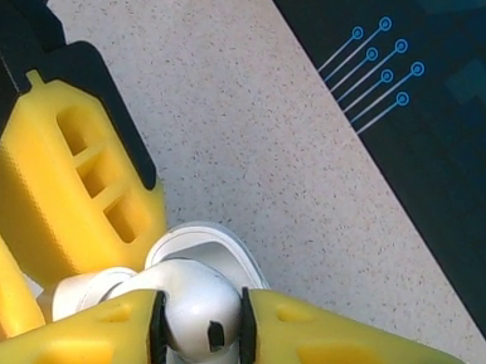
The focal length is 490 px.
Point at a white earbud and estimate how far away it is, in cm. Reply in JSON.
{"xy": [202, 309], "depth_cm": 8.3}
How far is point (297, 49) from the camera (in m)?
0.741
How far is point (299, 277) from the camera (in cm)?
52.1
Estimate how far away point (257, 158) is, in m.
0.587
